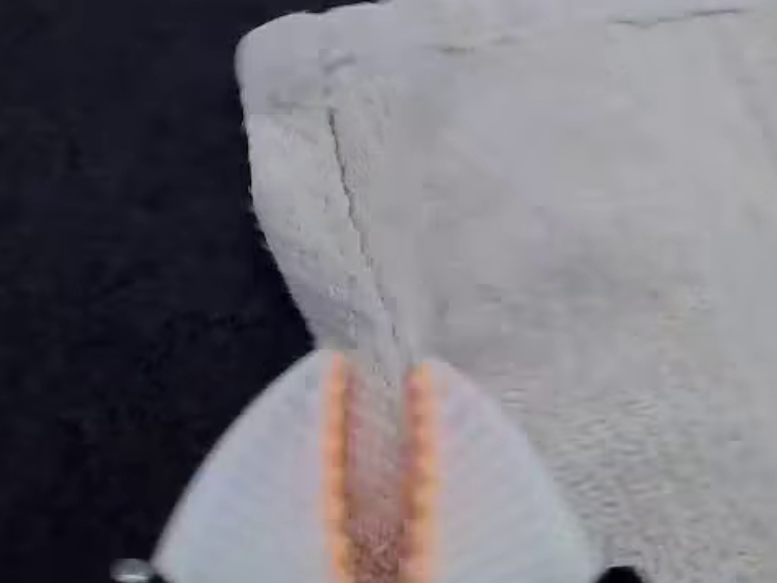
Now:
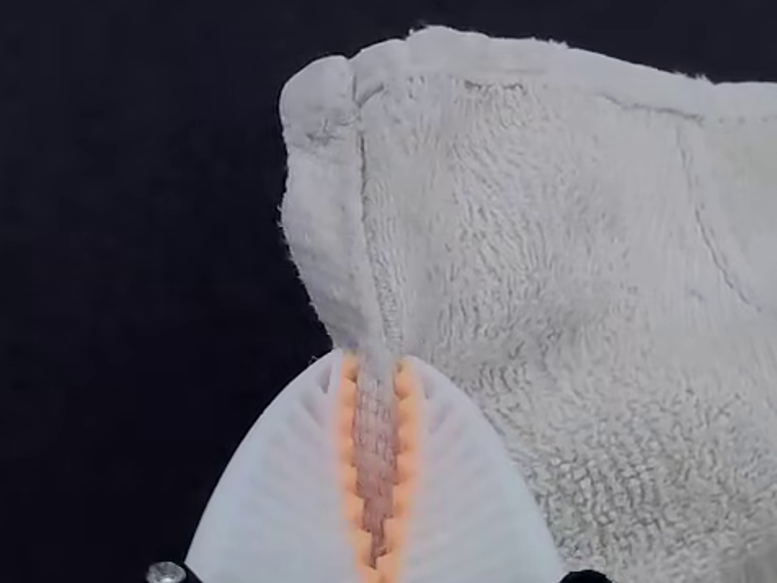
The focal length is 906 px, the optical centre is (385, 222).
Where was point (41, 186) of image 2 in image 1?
[50, 407]
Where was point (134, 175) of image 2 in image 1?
[210, 393]
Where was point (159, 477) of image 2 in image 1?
out of view
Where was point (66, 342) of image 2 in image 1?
out of view
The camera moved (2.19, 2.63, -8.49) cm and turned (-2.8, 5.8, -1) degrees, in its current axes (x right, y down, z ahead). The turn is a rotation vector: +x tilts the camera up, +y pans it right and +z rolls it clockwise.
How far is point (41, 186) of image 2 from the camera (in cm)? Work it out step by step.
In image 1: (50, 407)
Lens distortion: too large to triangulate
Estimated depth ≈ 19.1 cm
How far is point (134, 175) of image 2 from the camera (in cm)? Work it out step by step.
In image 1: (210, 393)
Lens distortion: too large to triangulate
Estimated depth ≈ 19.4 cm
